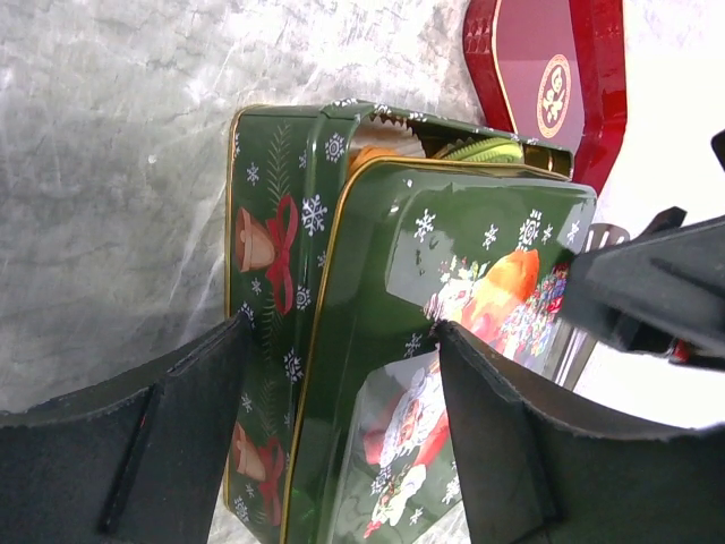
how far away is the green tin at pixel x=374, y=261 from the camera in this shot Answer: ~11.3cm.
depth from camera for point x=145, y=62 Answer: ~12.2cm.
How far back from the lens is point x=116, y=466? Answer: ~7.0cm.
